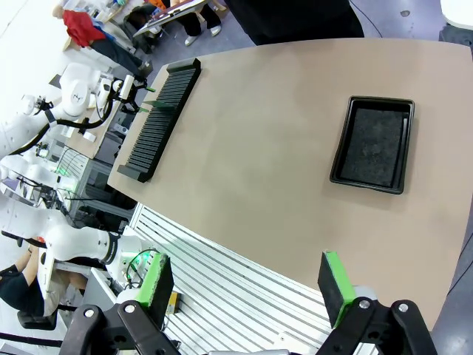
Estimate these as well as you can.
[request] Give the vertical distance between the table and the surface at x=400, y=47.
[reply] 0.0 in
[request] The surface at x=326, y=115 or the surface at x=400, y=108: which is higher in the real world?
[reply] The surface at x=400, y=108
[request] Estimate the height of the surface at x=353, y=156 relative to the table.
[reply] 0.7 in
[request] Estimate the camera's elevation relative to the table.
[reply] 19.2 in
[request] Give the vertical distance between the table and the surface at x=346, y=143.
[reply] 1.0 in
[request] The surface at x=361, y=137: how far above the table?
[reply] 0.6 in
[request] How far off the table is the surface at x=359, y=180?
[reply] 0.6 in
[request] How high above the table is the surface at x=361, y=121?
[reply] 0.6 in
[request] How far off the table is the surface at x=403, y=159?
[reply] 1.1 in
